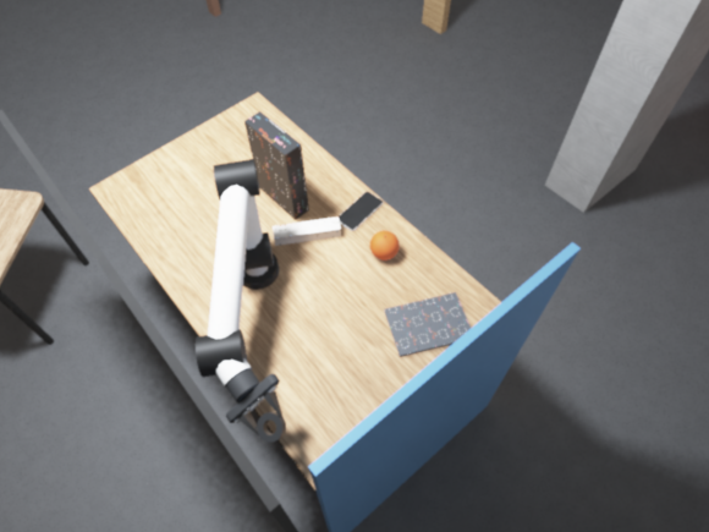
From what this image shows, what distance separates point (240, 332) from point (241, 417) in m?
0.190

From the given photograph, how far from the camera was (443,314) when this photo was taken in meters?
1.516

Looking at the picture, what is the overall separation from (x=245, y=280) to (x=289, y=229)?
0.675 feet

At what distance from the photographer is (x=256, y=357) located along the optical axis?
146.1 centimetres

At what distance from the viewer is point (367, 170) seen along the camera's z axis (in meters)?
2.667

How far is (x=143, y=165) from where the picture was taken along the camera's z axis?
182.3cm

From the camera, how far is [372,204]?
171.6 cm

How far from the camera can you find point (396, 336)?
1.482 metres

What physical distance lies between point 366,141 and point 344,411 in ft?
5.560

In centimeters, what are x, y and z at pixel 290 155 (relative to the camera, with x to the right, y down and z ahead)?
(-17.1, -29.3, 147.0)

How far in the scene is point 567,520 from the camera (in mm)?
1873

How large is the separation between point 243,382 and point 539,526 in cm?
119.4

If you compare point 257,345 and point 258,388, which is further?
point 257,345

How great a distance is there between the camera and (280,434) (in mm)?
1210

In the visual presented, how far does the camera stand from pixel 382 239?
5.138 feet

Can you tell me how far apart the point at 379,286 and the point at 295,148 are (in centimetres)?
44.6

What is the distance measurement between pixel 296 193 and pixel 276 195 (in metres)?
0.101

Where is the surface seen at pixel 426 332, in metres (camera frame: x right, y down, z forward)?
(0.186, 0.172, 1.489)

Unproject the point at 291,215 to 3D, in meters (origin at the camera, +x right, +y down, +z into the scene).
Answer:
(-0.193, -0.154, 1.695)
